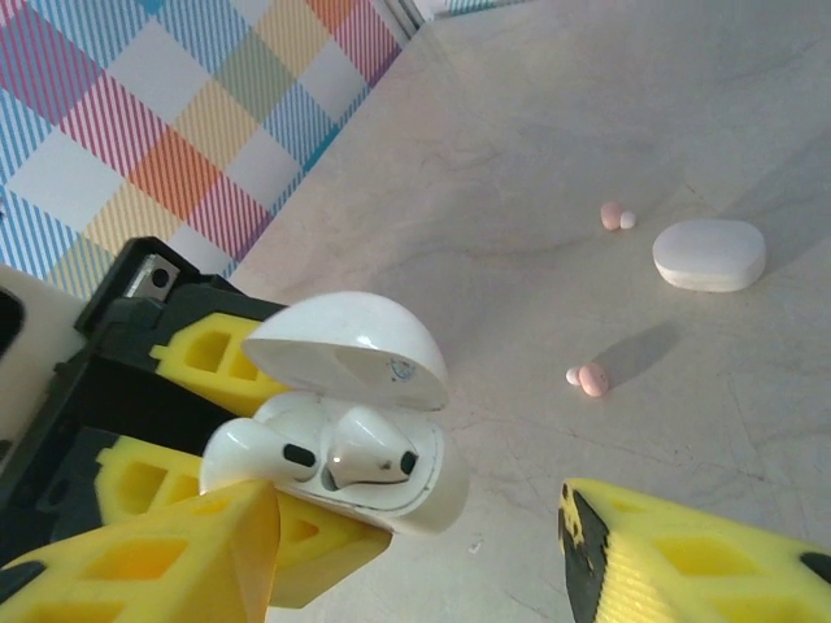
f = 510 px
Question: Current distance from fingertips to the white pebble-shaped case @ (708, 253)?
Answer: about 27.9 centimetres

